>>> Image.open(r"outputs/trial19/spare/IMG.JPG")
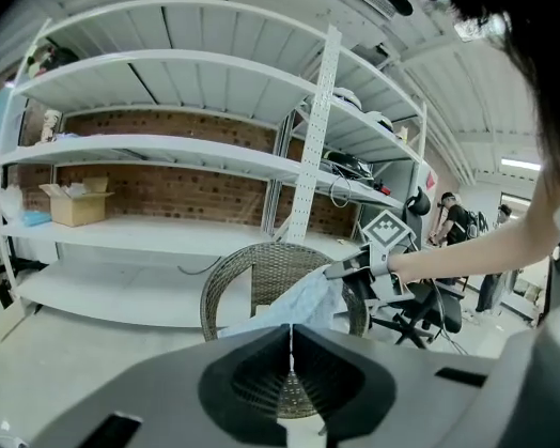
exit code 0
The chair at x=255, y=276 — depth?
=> Around 605 mm
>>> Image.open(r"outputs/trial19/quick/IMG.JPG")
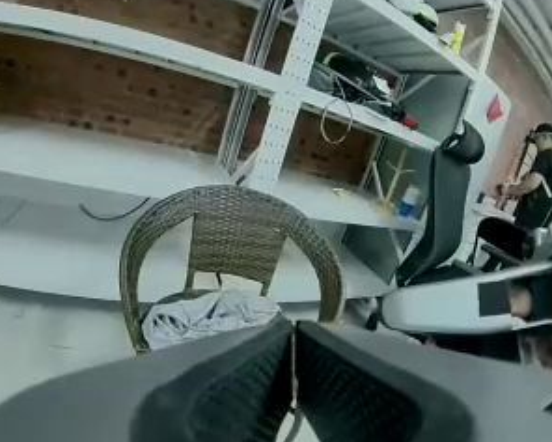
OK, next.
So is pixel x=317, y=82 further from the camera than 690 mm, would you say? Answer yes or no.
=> Yes
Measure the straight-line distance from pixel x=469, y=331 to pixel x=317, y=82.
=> Around 1208 mm
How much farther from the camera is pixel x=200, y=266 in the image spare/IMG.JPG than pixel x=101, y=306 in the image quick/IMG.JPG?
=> 200 mm
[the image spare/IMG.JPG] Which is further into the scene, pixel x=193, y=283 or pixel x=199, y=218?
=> Pixel x=199, y=218
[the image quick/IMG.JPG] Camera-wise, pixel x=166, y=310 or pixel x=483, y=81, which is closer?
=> Pixel x=166, y=310
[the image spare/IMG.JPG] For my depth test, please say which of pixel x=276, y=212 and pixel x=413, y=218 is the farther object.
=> Pixel x=276, y=212
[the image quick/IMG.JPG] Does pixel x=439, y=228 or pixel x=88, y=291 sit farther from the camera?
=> Pixel x=439, y=228
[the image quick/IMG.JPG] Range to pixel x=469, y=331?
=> Around 131 mm
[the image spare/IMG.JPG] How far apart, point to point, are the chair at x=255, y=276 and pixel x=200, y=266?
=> Around 896 mm
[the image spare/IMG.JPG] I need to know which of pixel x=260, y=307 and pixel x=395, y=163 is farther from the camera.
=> Pixel x=395, y=163
